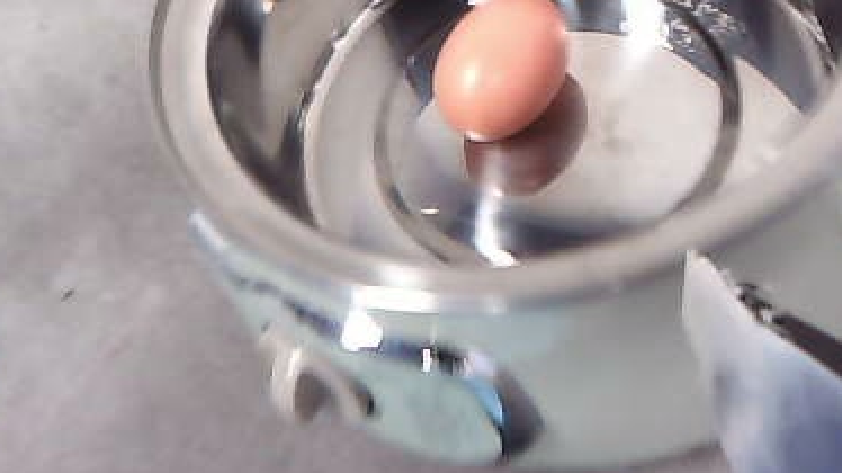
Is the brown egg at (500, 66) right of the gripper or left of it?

right

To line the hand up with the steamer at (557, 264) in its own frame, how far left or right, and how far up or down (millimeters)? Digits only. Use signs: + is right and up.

[50, -52]

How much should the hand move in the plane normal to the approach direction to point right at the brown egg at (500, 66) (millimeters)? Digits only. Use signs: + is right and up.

[53, -41]

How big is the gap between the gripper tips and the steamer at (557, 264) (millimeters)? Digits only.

122

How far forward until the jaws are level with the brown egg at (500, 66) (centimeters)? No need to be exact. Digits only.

21

